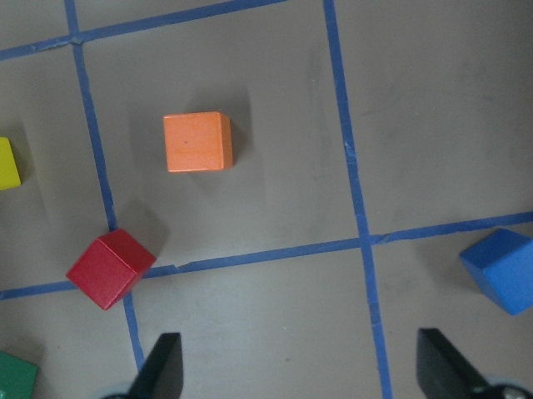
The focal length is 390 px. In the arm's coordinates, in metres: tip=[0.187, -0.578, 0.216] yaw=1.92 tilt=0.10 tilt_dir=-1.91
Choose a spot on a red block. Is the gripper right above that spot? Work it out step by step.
Red block: at (115, 261)
Where the gripper would land: (298, 247)
Error right in the image: about -0.162 m
Error up in the image: about -0.004 m
Image right, in the arm's axes = (cos(yaw), sin(yaw)) = (cos(1.92), sin(1.92)) = (-0.342, 0.940)
Image up, in the arm's axes = (-sin(yaw), cos(yaw)) = (-0.940, -0.342)
Move = error right * image right + error up * image up = -0.162 * (-0.342, 0.940) + (-0.004) * (-0.940, -0.342) = (0.059, -0.151) m
New position = tip + move = (0.187, -0.578) + (0.059, -0.151) = (0.246, -0.729) m
Distance to move = sqrt(0.059^2 + (-0.151)^2) = 0.162 m
Lined up (within 0.02 m)? 0.162 >= 0.02, so no
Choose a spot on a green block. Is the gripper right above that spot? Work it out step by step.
Green block: at (17, 373)
Where the gripper would land: (298, 247)
Error right in the image: about -0.290 m
Error up in the image: about -0.129 m
Image right, in the arm's axes = (cos(yaw), sin(yaw)) = (cos(1.92), sin(1.92)) = (-0.342, 0.940)
Image up, in the arm's axes = (-sin(yaw), cos(yaw)) = (-0.940, -0.342)
Move = error right * image right + error up * image up = -0.290 * (-0.342, 0.940) + (-0.129) * (-0.940, -0.342) = (0.220, -0.228) m
New position = tip + move = (0.187, -0.578) + (0.220, -0.228) = (0.407, -0.806) m
Distance to move = sqrt(0.220^2 + (-0.228)^2) = 0.317 m
Lined up (within 0.02 m)? 0.317 >= 0.02, so no
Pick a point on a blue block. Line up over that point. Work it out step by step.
Blue block: at (498, 262)
Where the gripper would land: (298, 247)
Error right in the image: about 0.163 m
Error up in the image: about -0.005 m
Image right, in the arm's axes = (cos(yaw), sin(yaw)) = (cos(1.92), sin(1.92)) = (-0.342, 0.940)
Image up, in the arm's axes = (-sin(yaw), cos(yaw)) = (-0.940, -0.342)
Move = error right * image right + error up * image up = 0.163 * (-0.342, 0.940) + (-0.005) * (-0.940, -0.342) = (-0.051, 0.155) m
New position = tip + move = (0.187, -0.578) + (-0.051, 0.155) = (0.136, -0.423) m
Distance to move = sqrt((-0.051)^2 + 0.155^2) = 0.163 m
Already lined up (within 0.02 m)? 0.163 >= 0.02, so no
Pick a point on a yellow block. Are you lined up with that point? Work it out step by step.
Yellow block: at (10, 179)
Where the gripper would land: (298, 247)
Error right in the image: about -0.280 m
Error up in the image: about 0.072 m
Image right, in the arm's axes = (cos(yaw), sin(yaw)) = (cos(1.92), sin(1.92)) = (-0.342, 0.940)
Image up, in the arm's axes = (-sin(yaw), cos(yaw)) = (-0.940, -0.342)
Move = error right * image right + error up * image up = -0.280 * (-0.342, 0.940) + 0.072 * (-0.940, -0.342) = (0.028, -0.288) m
New position = tip + move = (0.187, -0.578) + (0.028, -0.288) = (0.215, -0.866) m
Distance to move = sqrt(0.028^2 + (-0.288)^2) = 0.289 m
Lined up (within 0.02 m)? 0.289 >= 0.02, so no
